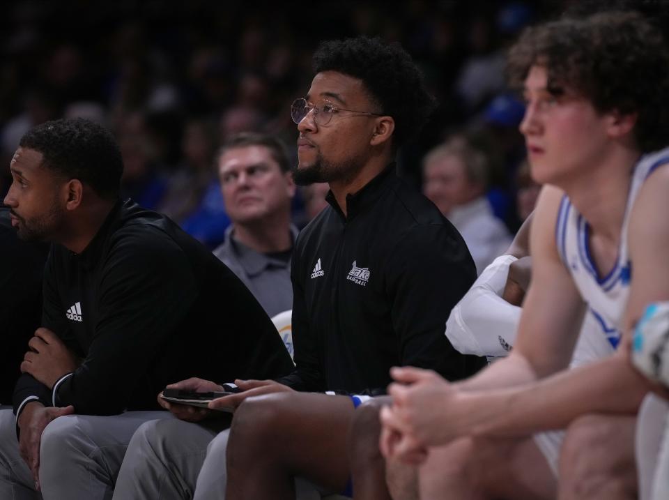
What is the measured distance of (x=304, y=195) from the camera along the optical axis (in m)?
11.4

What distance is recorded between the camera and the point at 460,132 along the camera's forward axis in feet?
40.8

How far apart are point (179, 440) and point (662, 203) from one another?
248 centimetres

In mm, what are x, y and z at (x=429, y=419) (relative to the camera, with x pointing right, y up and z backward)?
(179, -318, -3945)

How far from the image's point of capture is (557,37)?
4.22 meters

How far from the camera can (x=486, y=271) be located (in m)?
5.85

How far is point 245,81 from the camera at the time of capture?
14.9 metres

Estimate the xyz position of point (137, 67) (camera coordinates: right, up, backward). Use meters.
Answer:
(-1.61, 1.49, -17.17)

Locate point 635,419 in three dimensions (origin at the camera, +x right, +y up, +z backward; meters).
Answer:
(0.54, -0.30, -3.76)

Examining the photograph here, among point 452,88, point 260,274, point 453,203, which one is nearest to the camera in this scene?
point 260,274

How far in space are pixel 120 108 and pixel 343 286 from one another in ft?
34.9

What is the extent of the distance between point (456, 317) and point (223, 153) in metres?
4.55

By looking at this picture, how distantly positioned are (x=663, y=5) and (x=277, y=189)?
414cm

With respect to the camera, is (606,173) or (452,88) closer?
(606,173)

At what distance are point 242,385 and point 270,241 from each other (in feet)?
11.9

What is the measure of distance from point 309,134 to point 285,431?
1835 mm

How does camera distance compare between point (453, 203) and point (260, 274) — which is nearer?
point (260, 274)

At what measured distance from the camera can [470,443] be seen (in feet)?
13.1

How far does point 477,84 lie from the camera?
537 inches

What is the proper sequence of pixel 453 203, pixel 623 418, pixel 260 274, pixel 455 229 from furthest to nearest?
1. pixel 453 203
2. pixel 260 274
3. pixel 455 229
4. pixel 623 418

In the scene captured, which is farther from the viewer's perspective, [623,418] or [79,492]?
[79,492]

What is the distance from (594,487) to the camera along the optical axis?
3604 mm

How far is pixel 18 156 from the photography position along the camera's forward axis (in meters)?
7.07
